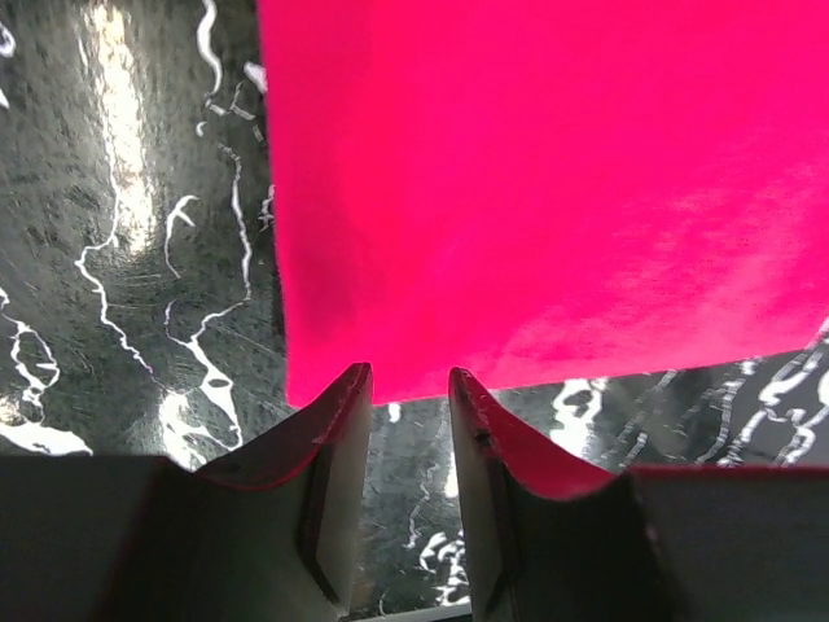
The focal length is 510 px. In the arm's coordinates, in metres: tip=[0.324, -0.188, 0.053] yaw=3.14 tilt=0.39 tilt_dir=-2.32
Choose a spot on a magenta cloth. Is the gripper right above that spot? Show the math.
Magenta cloth: at (545, 191)
Spot straight below the gripper: (393, 338)
Error right in the picture ≈ 0.047 m
Error up in the picture ≈ 0.047 m
Picture right, in the arm's axes = (cos(yaw), sin(yaw)) = (cos(3.14), sin(3.14)) = (-1.000, 0.002)
Picture up, in the arm's axes = (-sin(yaw), cos(yaw)) = (-0.002, -1.000)
Move = error right * picture right + error up * picture up = 0.047 * (-1.000, 0.002) + 0.047 * (-0.002, -1.000) = (-0.047, -0.047) m
Target = tip + move = (0.324, -0.188) + (-0.047, -0.047) = (0.277, -0.235) m
Length of the move = sqrt((-0.047)^2 + (-0.047)^2) = 0.066 m
Lined up (within 0.02 m)? 0.066 >= 0.02, so no
